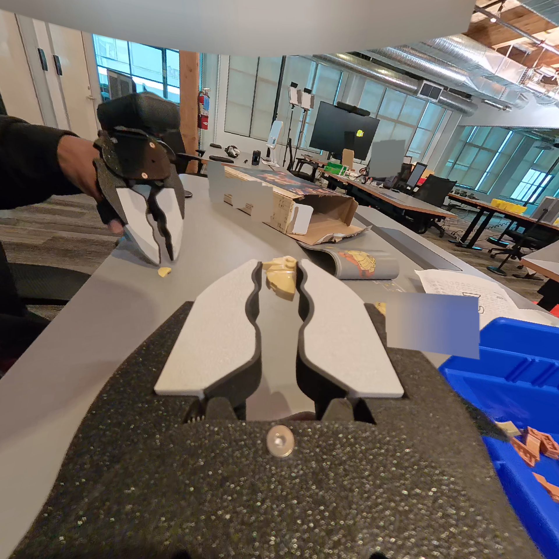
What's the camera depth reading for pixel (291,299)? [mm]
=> 122
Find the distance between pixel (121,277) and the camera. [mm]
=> 273
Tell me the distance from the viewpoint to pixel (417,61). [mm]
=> 4642
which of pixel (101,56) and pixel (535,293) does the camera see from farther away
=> pixel (101,56)
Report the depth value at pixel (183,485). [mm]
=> 43
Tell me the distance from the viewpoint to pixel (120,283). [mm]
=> 263
